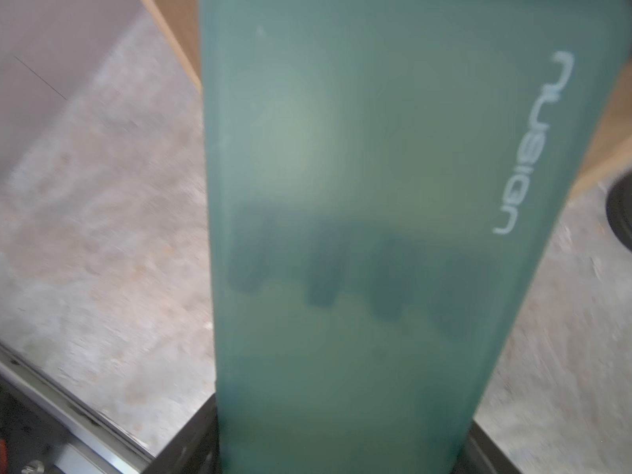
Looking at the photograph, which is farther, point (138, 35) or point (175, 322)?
point (138, 35)

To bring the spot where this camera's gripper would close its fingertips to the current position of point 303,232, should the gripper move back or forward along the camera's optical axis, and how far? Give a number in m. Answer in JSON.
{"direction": "back", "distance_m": 0.031}

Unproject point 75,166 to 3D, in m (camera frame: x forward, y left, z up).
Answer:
(0.443, 0.379, 0.103)

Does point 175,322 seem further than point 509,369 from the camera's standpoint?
Yes

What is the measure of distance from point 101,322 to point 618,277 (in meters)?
0.589

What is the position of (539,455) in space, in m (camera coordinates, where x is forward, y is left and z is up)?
(0.218, -0.200, -0.181)

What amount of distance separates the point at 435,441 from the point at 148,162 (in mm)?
476

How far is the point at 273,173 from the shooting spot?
0.060m

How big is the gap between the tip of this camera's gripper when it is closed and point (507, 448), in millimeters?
246

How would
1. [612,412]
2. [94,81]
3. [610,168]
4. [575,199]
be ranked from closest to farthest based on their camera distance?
1. [610,168]
2. [612,412]
3. [575,199]
4. [94,81]

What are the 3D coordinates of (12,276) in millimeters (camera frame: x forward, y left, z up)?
(391, 427, -52)

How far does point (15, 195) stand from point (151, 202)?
9.68 inches

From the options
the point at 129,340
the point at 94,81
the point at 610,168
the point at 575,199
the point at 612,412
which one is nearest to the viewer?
the point at 610,168

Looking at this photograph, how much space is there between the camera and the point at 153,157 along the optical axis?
42.0 cm

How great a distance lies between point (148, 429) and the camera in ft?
0.949

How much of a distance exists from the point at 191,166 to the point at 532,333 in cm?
46.3

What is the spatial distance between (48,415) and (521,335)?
52.3 cm

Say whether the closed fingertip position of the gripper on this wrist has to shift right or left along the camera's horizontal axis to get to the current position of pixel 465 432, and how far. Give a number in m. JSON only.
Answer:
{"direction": "right", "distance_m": 0.034}

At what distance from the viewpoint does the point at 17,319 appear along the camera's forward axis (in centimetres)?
36.6

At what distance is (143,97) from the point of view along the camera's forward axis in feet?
1.539

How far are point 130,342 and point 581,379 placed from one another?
0.482m

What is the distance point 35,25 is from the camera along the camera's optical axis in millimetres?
492

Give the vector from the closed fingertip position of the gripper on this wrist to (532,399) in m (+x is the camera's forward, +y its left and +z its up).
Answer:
(0.141, -0.199, -0.086)

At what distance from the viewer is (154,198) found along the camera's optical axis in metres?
0.393

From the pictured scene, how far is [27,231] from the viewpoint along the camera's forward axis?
1.359ft

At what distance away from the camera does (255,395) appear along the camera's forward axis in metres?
0.069

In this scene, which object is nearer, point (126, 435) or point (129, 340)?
point (126, 435)
